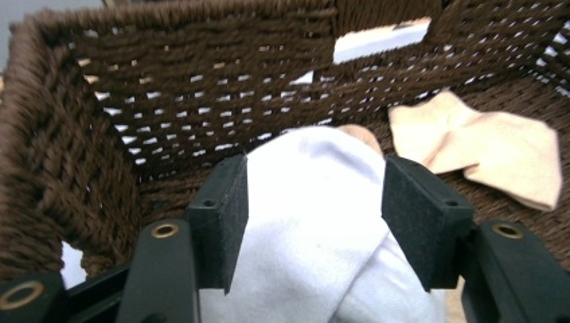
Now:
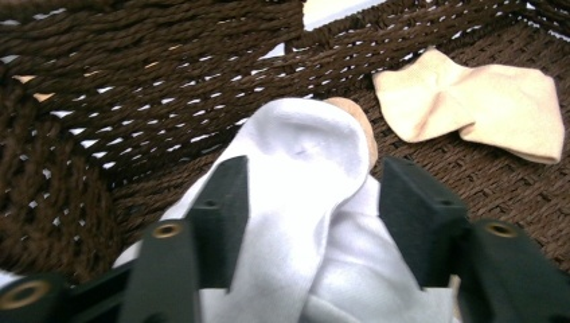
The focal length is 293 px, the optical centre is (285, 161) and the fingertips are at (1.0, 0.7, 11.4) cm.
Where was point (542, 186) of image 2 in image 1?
[536, 230]
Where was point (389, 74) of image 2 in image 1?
[404, 109]
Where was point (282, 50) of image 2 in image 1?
[311, 78]
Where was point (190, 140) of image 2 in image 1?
[214, 148]
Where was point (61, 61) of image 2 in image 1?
[124, 68]
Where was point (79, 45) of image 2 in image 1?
[141, 56]
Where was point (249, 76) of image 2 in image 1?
[278, 97]
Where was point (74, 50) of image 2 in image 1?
[135, 59]
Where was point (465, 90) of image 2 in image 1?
[473, 133]
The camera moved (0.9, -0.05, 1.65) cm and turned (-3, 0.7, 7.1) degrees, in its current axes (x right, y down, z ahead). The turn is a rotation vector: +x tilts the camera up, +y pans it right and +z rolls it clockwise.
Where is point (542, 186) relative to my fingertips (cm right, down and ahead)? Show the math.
Same point in image 1: (536, 230)
Lens distortion: small
With the camera's turn undone = (536, 230) rotated by (3, -0.7, -7.1) degrees = (533, 183)
Parallax in x = 533 - 542 = -9 px, too small to triangulate
Depth ~ 18.1 cm
Right of the camera ~ 16.1 cm
Down from the camera ~ 1.5 cm
From the fingertips = (right, down, depth) - fingertips = (16.1, 1.5, 18.1) - (1.0, 0.7, 11.4) = (15.1, 0.8, 6.7) cm
Between the fingers? no
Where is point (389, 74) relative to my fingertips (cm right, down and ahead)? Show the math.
Same point in image 1: (404, 109)
Lens distortion: small
With the camera's turn undone = (404, 109) rotated by (3, -0.7, -7.1) degrees = (393, 79)
Parallax in y = 79 - 74 = 5 px, too small to triangulate
Depth ~ 22.6 cm
Right of the camera = (x - centre x) * depth / focal length = (389 - 285) * 22.6 / 293 = 8.0 cm
Down from the camera = (y - centre y) * depth / focal length = (74 - 161) * 22.6 / 293 = -6.7 cm
From the fingertips = (right, down, depth) - fingertips = (8.0, -6.7, 22.6) - (1.0, 0.7, 11.4) = (7.0, -7.4, 11.2) cm
Between the fingers? no
